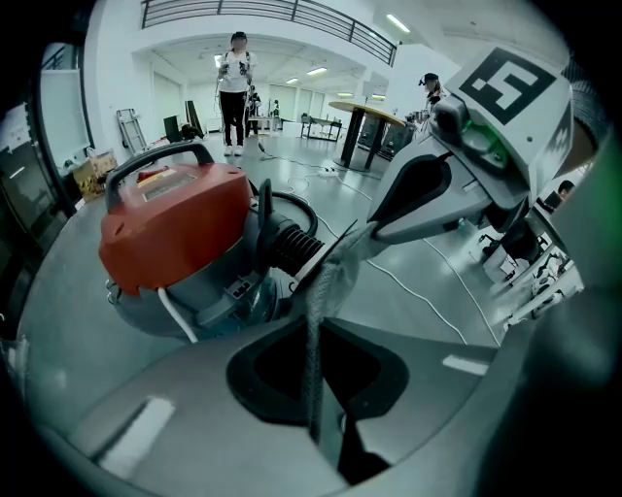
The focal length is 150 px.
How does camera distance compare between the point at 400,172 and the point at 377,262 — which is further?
the point at 377,262

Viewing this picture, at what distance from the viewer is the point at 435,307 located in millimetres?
528

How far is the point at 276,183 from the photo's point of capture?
108.9cm

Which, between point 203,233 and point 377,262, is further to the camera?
point 377,262

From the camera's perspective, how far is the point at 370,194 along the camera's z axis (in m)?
1.241

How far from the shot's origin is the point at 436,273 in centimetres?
68.4

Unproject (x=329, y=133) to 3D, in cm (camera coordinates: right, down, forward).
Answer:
(55.2, -326.1, 360.8)

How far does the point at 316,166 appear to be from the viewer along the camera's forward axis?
155.1 centimetres

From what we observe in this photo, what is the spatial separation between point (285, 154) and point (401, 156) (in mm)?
2070

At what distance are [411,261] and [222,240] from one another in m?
0.873

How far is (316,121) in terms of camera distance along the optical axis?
3215mm

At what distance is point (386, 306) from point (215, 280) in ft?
1.914

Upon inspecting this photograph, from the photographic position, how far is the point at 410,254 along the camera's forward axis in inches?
29.74

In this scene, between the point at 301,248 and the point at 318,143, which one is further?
the point at 318,143

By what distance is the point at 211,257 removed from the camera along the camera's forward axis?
0.128 metres

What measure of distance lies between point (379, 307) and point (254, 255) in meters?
0.532

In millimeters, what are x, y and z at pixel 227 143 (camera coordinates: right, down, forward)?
(-1085, -1353, 1538)
